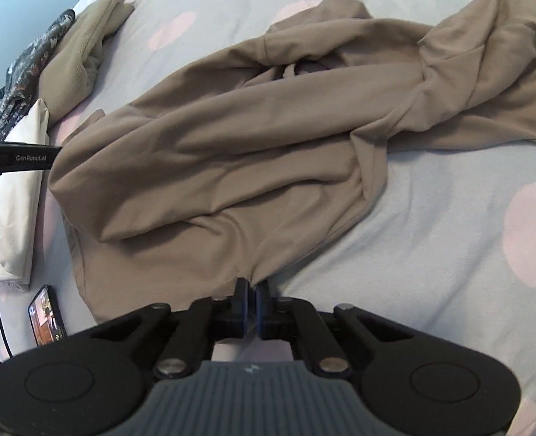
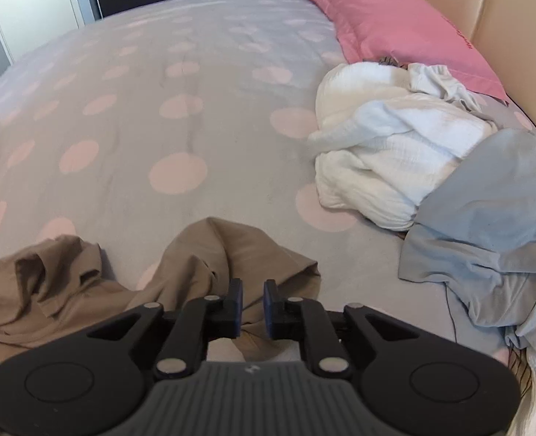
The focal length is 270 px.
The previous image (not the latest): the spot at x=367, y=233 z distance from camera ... 156 mm
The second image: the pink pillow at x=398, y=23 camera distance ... 515 mm
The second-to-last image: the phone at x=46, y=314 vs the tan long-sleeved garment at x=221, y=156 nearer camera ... the tan long-sleeved garment
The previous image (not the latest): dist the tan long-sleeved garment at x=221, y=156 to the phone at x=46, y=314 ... 276 mm
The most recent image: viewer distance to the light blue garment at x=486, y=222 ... 209 mm
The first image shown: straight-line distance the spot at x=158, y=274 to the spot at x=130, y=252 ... 27 mm
